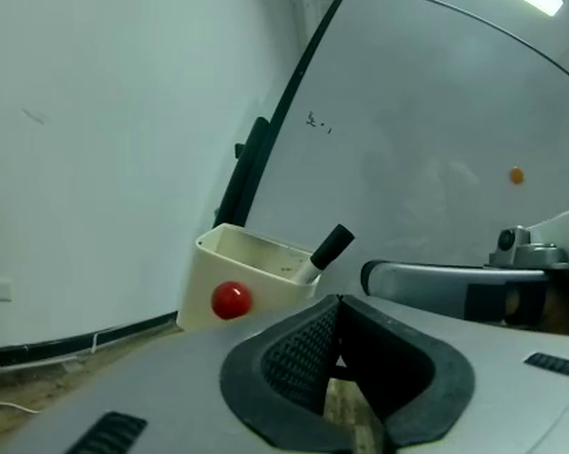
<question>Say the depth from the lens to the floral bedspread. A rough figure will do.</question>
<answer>I don't see the floral bedspread anywhere in the frame.</answer>
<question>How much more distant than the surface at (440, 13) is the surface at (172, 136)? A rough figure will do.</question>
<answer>105 cm.</answer>
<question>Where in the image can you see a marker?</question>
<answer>(331, 244)</answer>
